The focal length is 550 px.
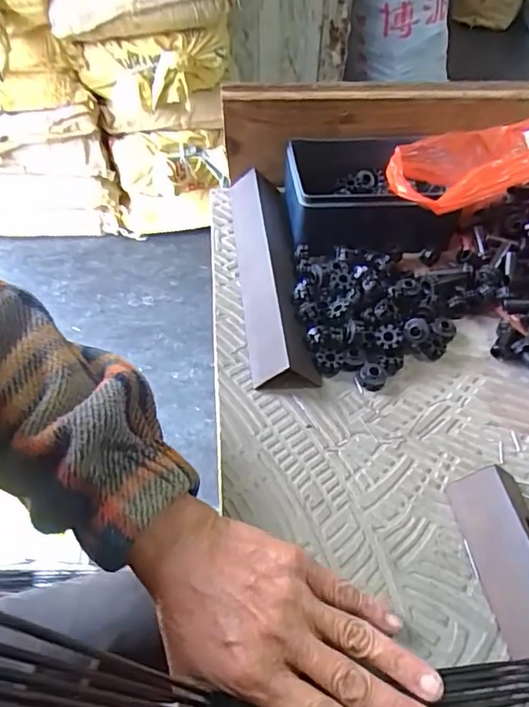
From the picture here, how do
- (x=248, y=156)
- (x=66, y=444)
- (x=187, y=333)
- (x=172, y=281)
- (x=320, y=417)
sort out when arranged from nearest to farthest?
(x=66, y=444) < (x=320, y=417) < (x=248, y=156) < (x=187, y=333) < (x=172, y=281)

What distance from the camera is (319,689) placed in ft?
0.846

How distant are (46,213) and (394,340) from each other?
5.507ft

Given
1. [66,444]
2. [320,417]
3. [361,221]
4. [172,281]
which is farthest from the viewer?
[172,281]

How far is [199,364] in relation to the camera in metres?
1.465

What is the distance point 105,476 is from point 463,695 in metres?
0.211

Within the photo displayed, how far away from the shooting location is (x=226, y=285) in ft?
1.533

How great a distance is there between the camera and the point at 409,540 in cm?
32.9

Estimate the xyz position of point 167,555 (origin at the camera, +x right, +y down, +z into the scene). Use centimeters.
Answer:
(-5.1, 10.6, 29.0)

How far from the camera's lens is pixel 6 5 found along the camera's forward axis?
1357 millimetres

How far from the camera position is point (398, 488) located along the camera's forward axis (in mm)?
351

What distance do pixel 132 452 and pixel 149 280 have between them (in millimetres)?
1470

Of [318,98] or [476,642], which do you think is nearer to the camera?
[476,642]

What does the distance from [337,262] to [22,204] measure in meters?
1.620

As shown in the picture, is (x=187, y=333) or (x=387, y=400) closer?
(x=387, y=400)

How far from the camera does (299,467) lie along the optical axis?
14.09 inches

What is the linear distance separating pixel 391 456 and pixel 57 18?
1.485 metres

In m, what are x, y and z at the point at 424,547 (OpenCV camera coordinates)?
(0.096, 0.116, 0.325)

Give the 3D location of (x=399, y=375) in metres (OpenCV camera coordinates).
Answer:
(0.102, 0.017, 0.409)

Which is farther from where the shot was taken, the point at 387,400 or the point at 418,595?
the point at 387,400

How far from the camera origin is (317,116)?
50.6cm

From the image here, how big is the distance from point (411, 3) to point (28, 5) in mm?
1334

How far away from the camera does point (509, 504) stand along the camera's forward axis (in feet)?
1.054
